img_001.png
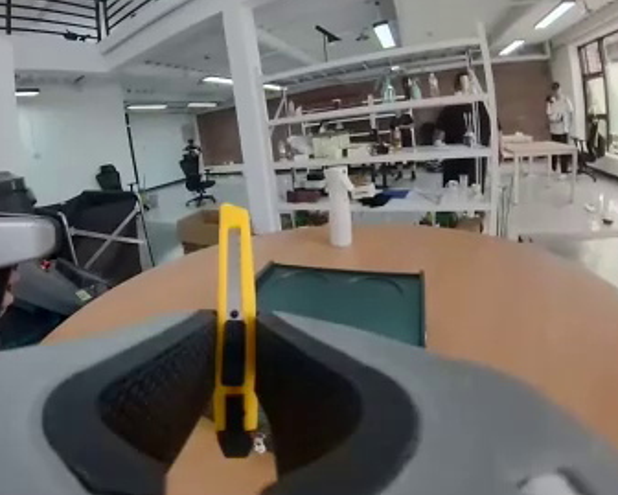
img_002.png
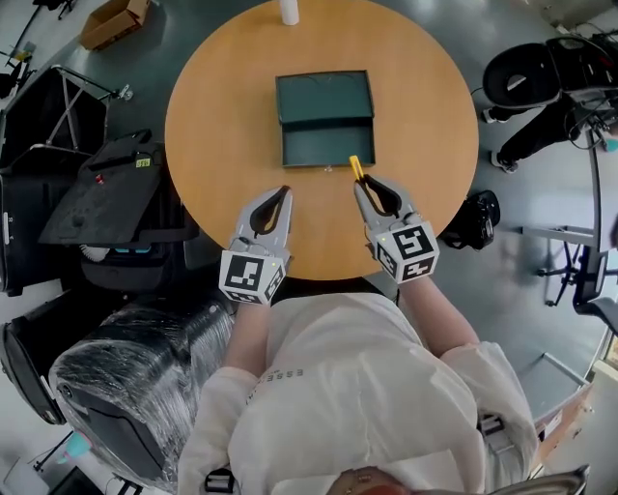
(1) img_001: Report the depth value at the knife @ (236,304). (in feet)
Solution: 0.4 feet.
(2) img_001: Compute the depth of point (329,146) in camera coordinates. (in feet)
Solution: 7.8 feet.
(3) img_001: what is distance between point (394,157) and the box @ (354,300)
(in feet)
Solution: 6.8 feet.
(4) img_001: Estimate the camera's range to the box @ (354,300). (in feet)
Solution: 1.2 feet.
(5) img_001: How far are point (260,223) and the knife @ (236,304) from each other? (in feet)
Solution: 8.7 feet.
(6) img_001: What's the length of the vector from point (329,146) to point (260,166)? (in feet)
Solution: 2.2 feet.
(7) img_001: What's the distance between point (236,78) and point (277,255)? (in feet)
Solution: 7.0 feet.
